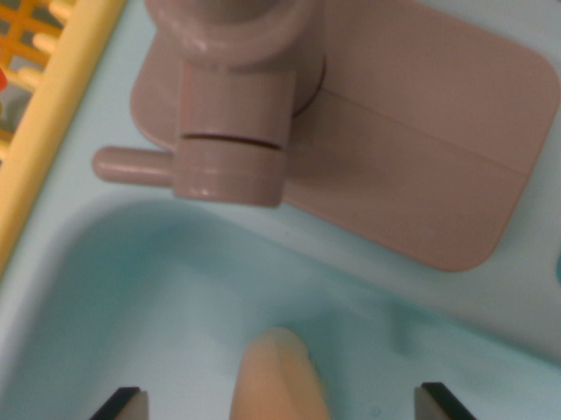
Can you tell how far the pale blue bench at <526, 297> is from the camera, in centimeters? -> 12.1 cm.
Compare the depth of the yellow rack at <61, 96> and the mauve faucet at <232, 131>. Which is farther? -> The more distant is the yellow rack.
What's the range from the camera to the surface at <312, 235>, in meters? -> 0.121 m.
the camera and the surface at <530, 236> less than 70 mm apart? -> Nope.
